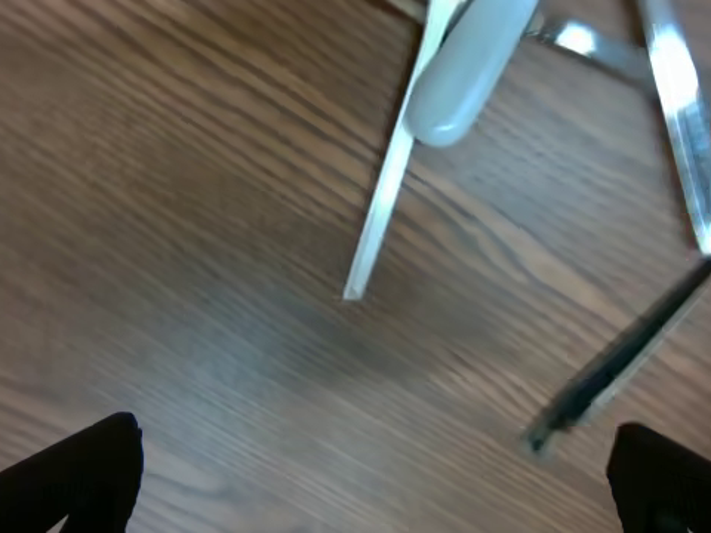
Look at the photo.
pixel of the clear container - clear container not found
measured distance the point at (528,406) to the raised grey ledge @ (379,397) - raised grey ledge not found
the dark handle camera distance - 19.1 cm
